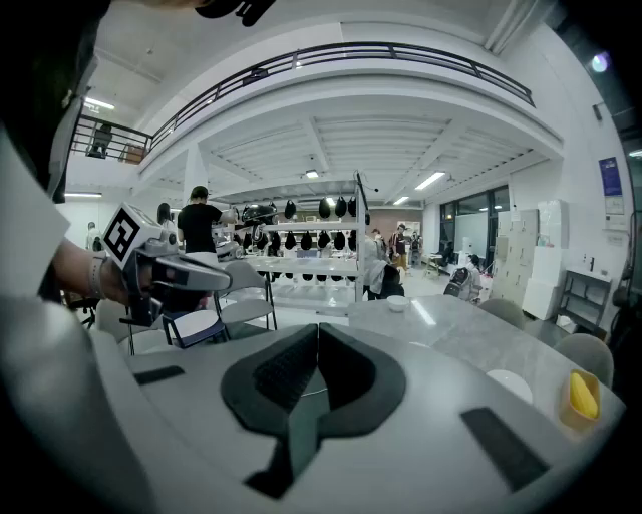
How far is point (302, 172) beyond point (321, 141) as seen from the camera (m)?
Around 1.29 m deeper.
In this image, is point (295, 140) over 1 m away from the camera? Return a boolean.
True
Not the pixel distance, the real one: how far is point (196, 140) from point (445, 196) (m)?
Straight line: 6.44 m.
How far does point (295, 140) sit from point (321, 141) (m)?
About 0.44 m, straight-line.
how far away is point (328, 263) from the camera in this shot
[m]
Roughly 1.66 m from the viewpoint.
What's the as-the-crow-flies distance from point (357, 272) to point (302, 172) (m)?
Around 3.13 m, point to point.
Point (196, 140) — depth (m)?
Estimated at 1.48 m.
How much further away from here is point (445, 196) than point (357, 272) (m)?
Around 2.67 m deeper.
